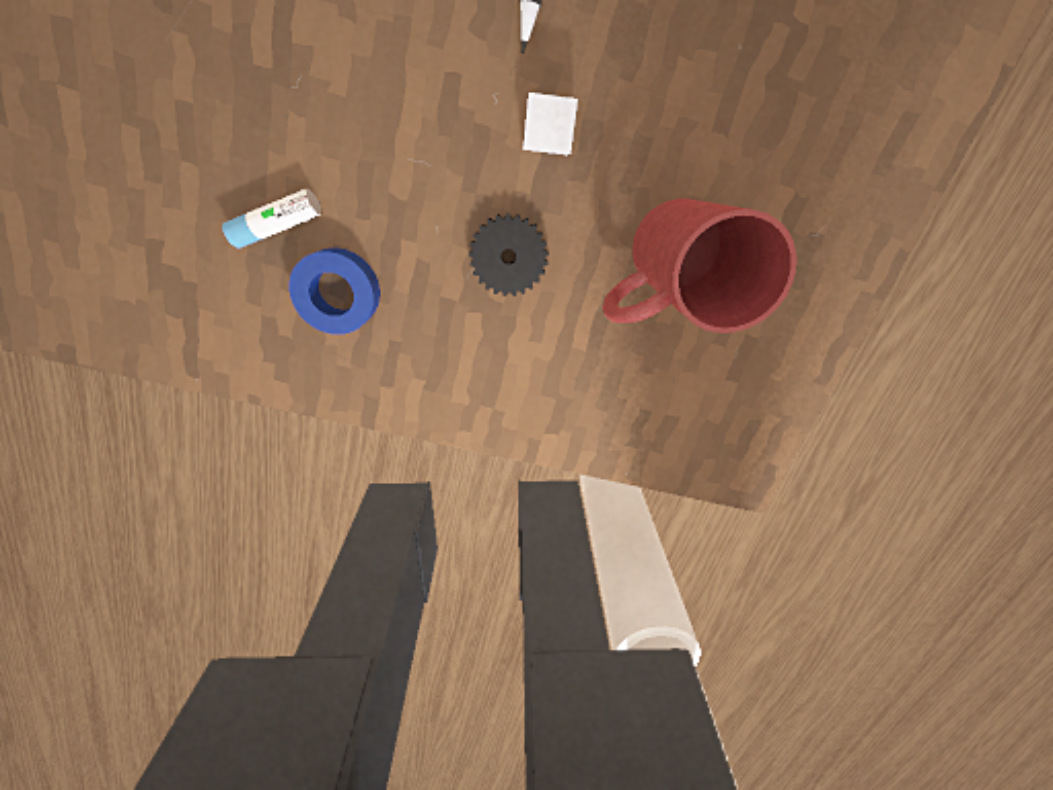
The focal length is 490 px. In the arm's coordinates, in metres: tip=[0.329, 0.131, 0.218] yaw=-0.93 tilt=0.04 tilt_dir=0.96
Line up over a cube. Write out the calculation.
Cube: at (550, 124)
Going straight down, the gripper lands at: (508, 278)
Error right in the image ~ 0.028 m
Error up in the image ~ 0.098 m
Image right, in the arm's axes = (cos(yaw), sin(yaw)) = (cos(-0.93), sin(-0.93)) = (0.598, -0.802)
Image up, in the arm's axes = (-sin(yaw), cos(yaw)) = (0.802, 0.598)
Move = error right * image right + error up * image up = 0.028 * (0.598, -0.802) + 0.098 * (0.802, 0.598) = (0.095, 0.036) m
Target = tip + move = (0.329, 0.131) + (0.095, 0.036) = (0.424, 0.167) m
Distance to move = sqrt(0.095**2 + 0.036**2) = 0.102 m
Lined up before moving (within 0.02 m)? 0.102 >= 0.02, so no
